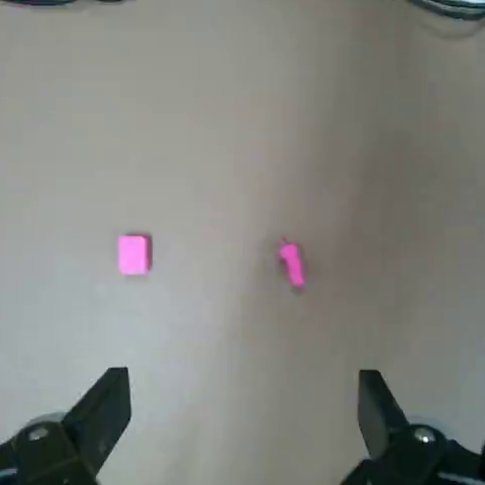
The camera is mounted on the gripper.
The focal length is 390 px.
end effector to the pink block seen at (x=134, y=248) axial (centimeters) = 19.8
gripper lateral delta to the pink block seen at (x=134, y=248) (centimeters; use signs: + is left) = 11.4
